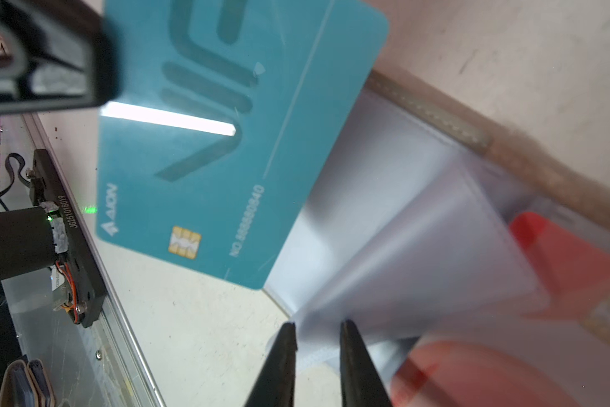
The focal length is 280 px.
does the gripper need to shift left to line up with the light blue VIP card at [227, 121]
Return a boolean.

true

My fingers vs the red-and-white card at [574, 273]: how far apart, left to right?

right by 0.061 metres

